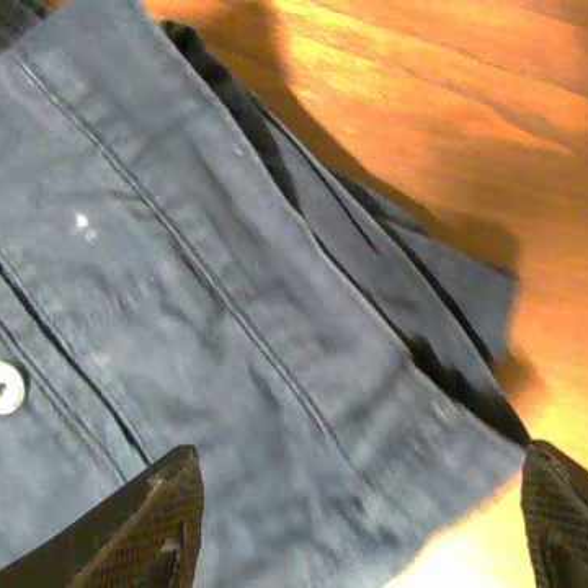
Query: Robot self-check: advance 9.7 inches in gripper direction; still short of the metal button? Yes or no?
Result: no
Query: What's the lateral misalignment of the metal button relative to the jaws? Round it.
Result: left: 6 inches
